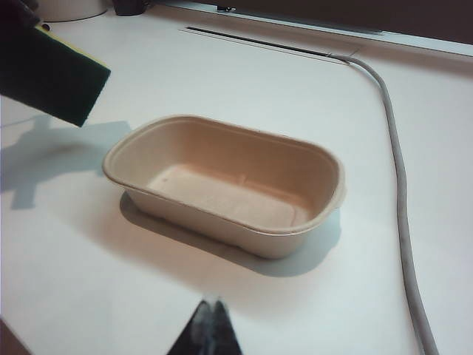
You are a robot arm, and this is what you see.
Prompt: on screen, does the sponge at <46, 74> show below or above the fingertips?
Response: above

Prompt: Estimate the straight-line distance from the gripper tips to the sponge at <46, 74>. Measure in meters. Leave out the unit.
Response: 0.240

